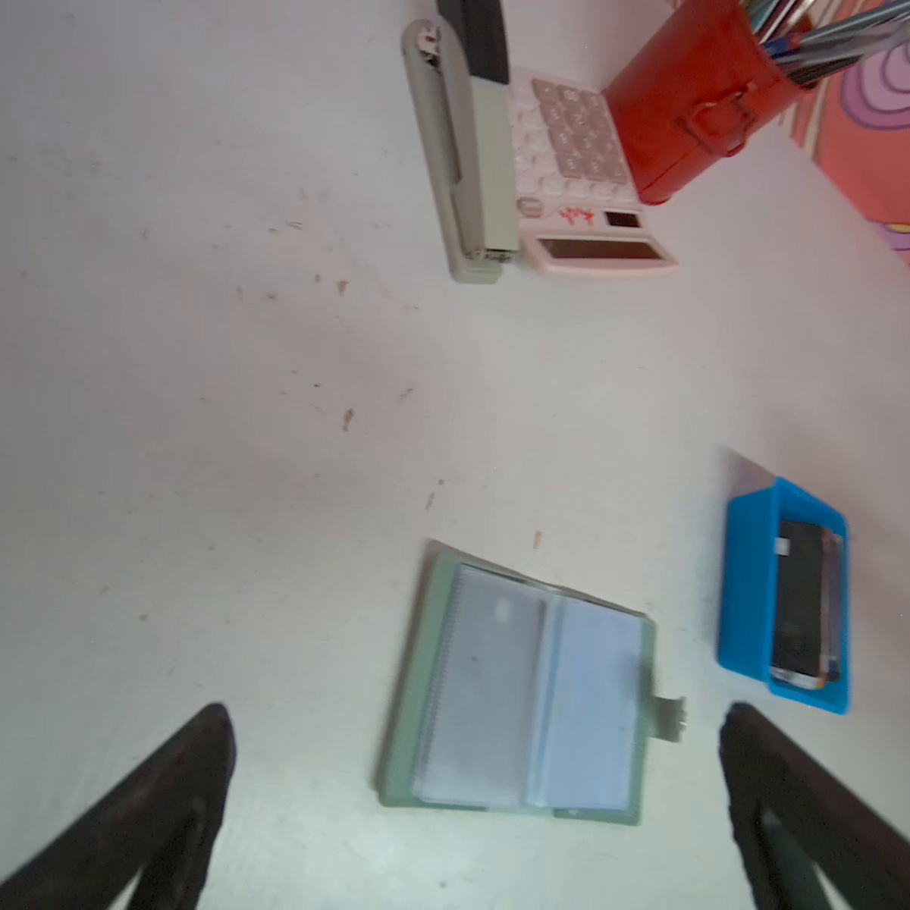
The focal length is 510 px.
Q1. What up/down adjustment of the end effector, in its own frame, centers it on the calculator at <581, 213>? Use meters. A rough figure will do. Digits only. Count down as positive.
A1. -0.07

Q2. How far do I need to slide sideways to line up with the calculator at <581, 213>? Use meters. A rough figure will do. Digits only. Use signs: + is left.
A2. -0.07

Q3. Work out how far the calculator at <581, 213> is from the camera's viewpoint. Use meters. A rough figure will do. Digits only.
A3. 0.31

